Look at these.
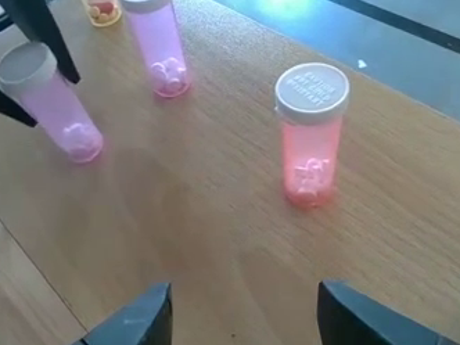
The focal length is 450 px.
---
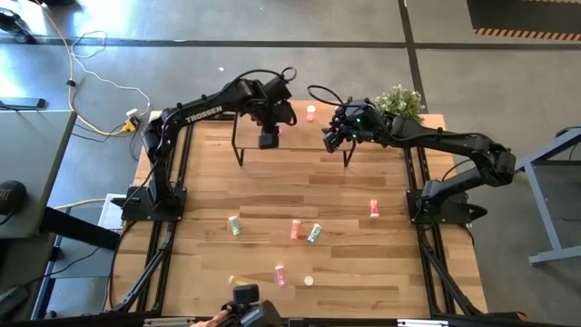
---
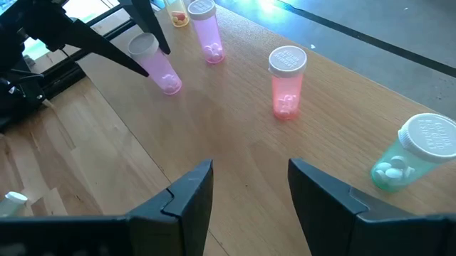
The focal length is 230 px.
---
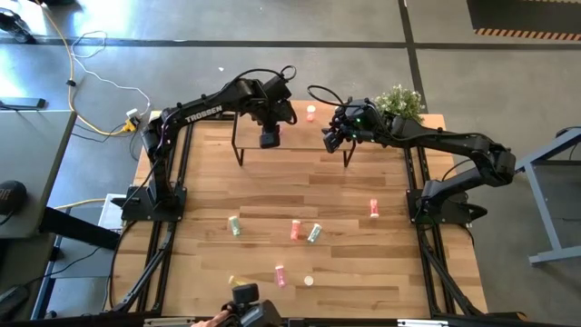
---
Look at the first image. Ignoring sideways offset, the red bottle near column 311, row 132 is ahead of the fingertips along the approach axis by 7.2cm.
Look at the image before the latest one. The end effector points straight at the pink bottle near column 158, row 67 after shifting 8.2cm to the left and 3.2cm up.
